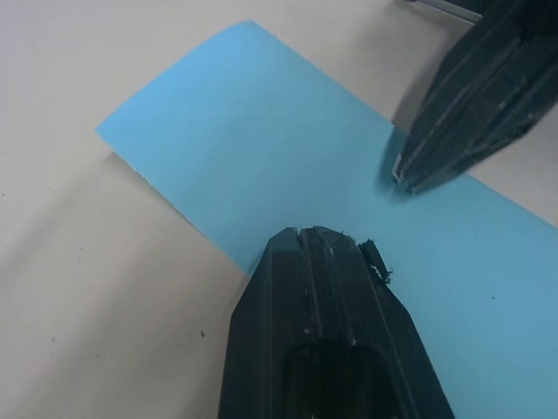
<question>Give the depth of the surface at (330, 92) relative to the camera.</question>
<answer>Looks like 11.9 cm.</answer>
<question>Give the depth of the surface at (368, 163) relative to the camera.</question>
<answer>Looks like 10.8 cm.</answer>
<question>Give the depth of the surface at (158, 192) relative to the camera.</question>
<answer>Looks like 10.6 cm.</answer>
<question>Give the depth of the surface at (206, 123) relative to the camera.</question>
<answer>Looks like 11.1 cm.</answer>
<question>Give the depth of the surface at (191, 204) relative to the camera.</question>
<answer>Looks like 10.2 cm.</answer>
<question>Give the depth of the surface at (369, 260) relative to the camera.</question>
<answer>Looks like 8.5 cm.</answer>
